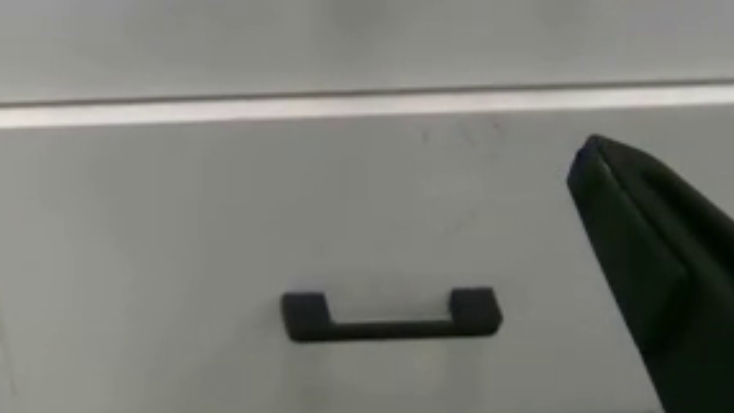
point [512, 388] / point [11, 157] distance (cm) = 30.0
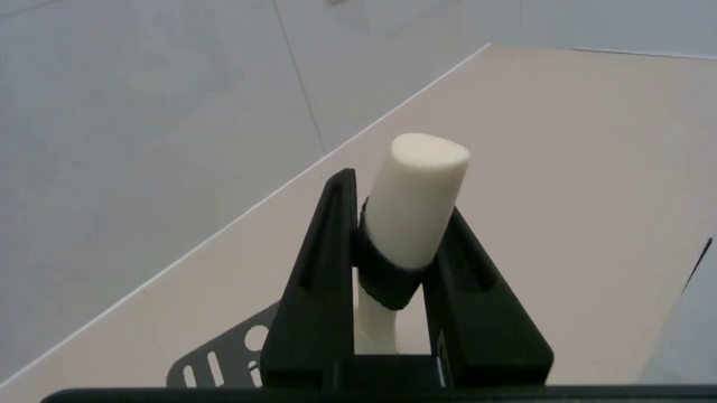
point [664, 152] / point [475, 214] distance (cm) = 34.7
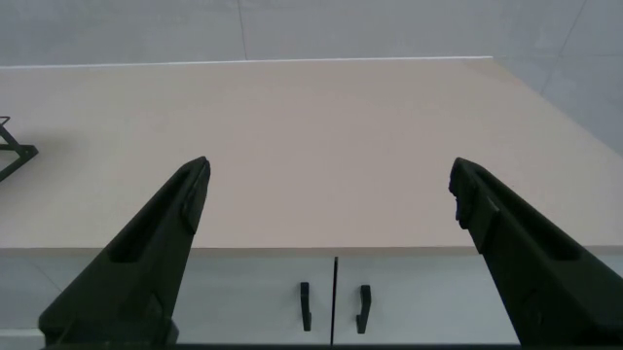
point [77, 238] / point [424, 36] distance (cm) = 80.8
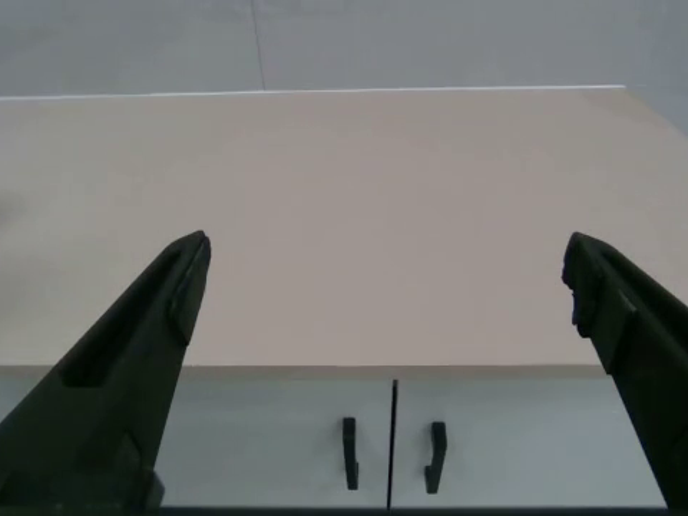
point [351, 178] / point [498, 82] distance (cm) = 43.9
